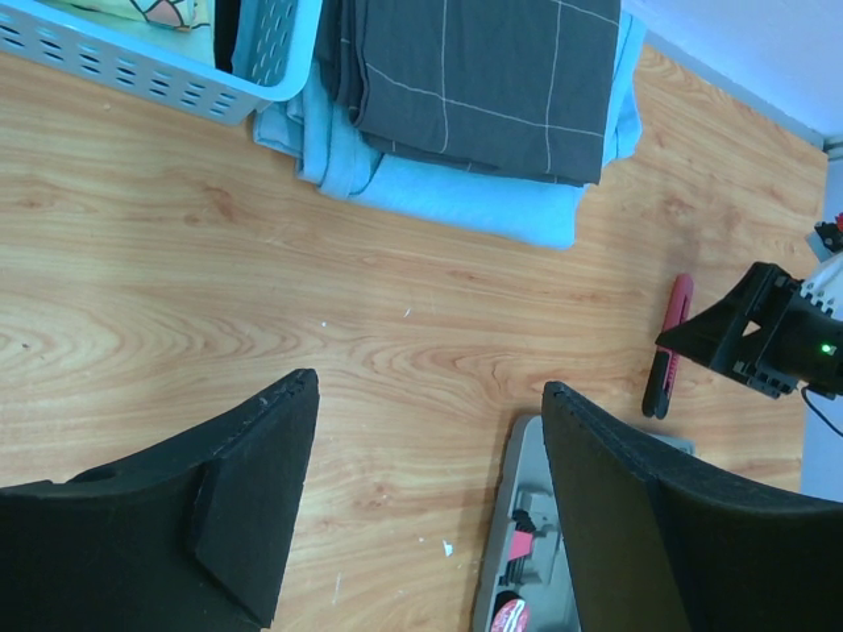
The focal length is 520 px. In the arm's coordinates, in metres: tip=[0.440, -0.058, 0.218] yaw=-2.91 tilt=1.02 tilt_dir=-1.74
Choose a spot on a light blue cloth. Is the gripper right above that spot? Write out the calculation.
Light blue cloth: at (308, 128)
Spot straight below the gripper: (258, 353)
Error right in the picture ≈ 0.016 m
Error up in the picture ≈ 0.133 m
Picture right, in the arm's axes = (cos(yaw), sin(yaw)) = (cos(-2.91), sin(-2.91)) = (-0.973, -0.230)
Picture up, in the arm's axes = (-sin(yaw), cos(yaw)) = (0.230, -0.973)
Move = error right × picture right + error up × picture up = 0.016 × (-0.973, -0.230) + 0.133 × (0.230, -0.973) = (0.015, -0.133) m
Goal = tip + move = (0.440, -0.058) + (0.015, -0.133) = (0.455, -0.191) m
Distance to move = √(0.015² + (-0.133)²) = 0.134 m
Lined up (within 0.02 m)? 0.134 ≥ 0.02, so no
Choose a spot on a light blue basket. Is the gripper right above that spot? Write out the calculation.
Light blue basket: at (48, 36)
Spot straight below the gripper: (258, 353)
Error right in the picture ≈ -0.107 m
Error up in the picture ≈ 0.139 m
Picture right, in the arm's axes = (cos(yaw), sin(yaw)) = (cos(-2.91), sin(-2.91)) = (-0.973, -0.230)
Picture up, in the arm's axes = (-sin(yaw), cos(yaw)) = (0.230, -0.973)
Move = error right × picture right + error up × picture up = -0.107 × (-0.973, -0.230) + 0.139 × (0.230, -0.973) = (0.136, -0.111) m
Goal = tip + move = (0.440, -0.058) + (0.136, -0.111) = (0.576, -0.169) m
Distance to move = √(0.136² + (-0.111)²) = 0.176 m
Lined up (within 0.02 m)? 0.176 ≥ 0.02, so no
